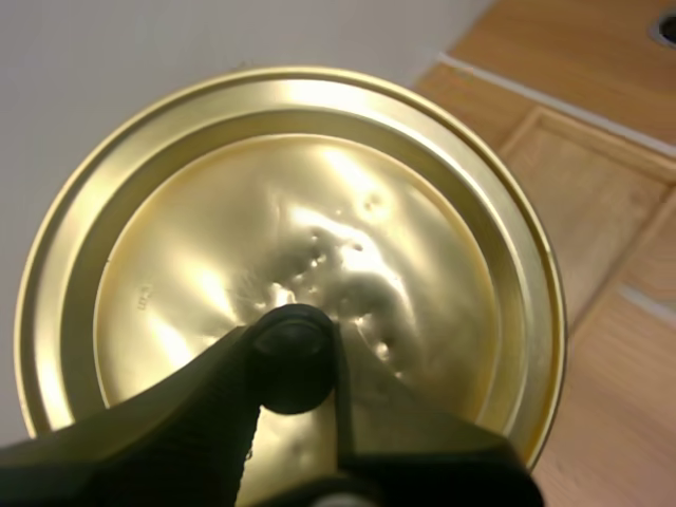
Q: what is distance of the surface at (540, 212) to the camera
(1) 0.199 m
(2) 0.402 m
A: 2
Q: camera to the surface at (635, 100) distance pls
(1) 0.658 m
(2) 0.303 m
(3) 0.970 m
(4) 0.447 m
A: 4
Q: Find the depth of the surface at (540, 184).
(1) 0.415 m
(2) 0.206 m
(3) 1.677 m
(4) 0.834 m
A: 1
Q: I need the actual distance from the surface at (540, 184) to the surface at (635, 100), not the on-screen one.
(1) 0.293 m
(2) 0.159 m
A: 2
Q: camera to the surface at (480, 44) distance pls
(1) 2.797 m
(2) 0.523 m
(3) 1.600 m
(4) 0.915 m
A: 2
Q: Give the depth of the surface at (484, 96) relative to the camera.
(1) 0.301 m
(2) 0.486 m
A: 2
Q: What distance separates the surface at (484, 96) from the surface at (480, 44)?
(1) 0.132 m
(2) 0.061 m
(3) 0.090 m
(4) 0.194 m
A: 3
